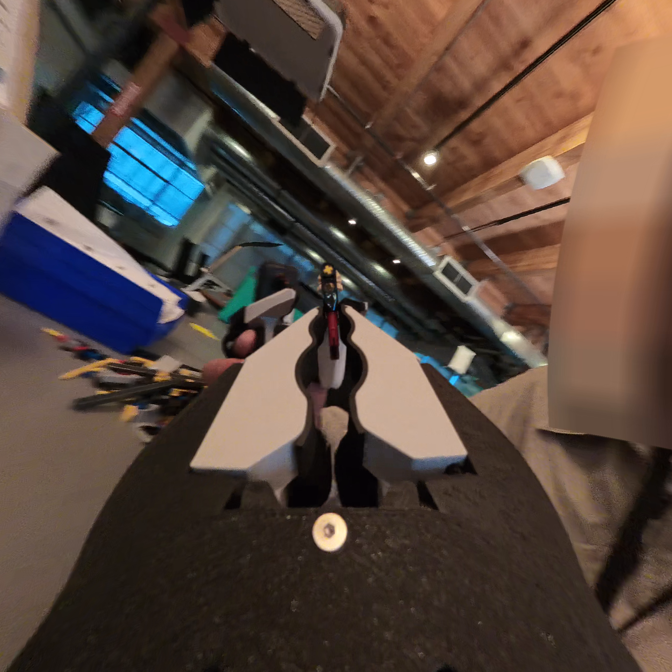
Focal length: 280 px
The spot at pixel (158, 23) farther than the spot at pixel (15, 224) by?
~2.94 m.
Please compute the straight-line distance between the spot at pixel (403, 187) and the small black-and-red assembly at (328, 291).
~4.57 m.
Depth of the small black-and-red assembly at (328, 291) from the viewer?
~0.14 m.
